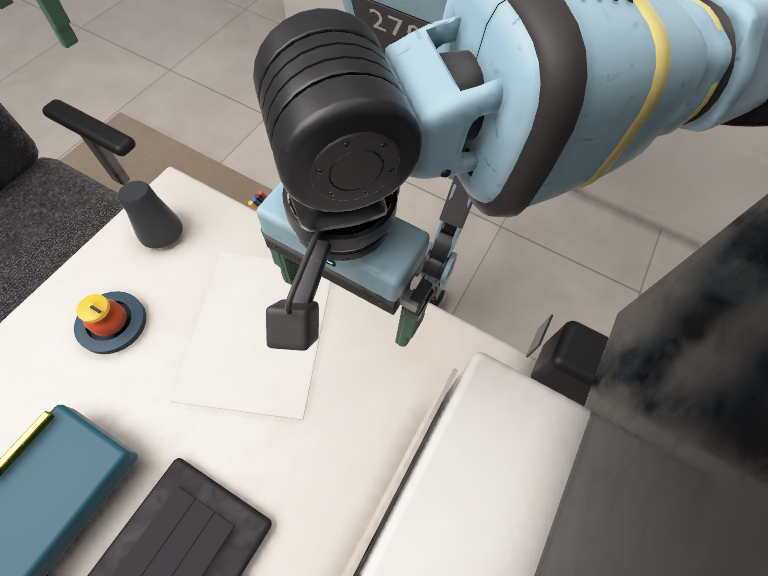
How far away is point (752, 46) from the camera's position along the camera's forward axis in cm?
23.6

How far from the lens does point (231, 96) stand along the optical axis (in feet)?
7.082

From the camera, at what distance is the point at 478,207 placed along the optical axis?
265mm

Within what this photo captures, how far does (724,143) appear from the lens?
150.8cm

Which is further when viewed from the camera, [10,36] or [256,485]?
[10,36]

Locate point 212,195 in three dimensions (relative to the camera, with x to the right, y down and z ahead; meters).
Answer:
(-0.355, -0.191, 0.923)

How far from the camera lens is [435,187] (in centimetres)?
195.8

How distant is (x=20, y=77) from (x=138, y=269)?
2089 mm

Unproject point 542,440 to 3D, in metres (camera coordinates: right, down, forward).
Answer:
(0.155, 0.149, 0.436)

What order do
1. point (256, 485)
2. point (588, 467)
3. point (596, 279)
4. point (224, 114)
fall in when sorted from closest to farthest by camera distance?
point (588, 467) < point (256, 485) < point (596, 279) < point (224, 114)

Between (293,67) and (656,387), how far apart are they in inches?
13.43

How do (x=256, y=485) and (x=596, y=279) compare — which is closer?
(x=256, y=485)

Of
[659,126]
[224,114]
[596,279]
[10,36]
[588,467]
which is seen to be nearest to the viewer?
[659,126]

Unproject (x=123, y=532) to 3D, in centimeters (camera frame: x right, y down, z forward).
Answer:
(-36.6, 34.4, 62.8)

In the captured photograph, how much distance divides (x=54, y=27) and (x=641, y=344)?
786 mm

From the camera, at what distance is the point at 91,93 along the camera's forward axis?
6.974ft

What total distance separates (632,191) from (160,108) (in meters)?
2.137

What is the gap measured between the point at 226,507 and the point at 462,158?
627mm

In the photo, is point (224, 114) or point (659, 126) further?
point (224, 114)

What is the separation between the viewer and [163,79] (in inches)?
86.27

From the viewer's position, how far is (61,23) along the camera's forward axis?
575 millimetres

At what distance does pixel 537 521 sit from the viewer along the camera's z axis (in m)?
0.404

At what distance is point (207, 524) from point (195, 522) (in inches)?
0.68
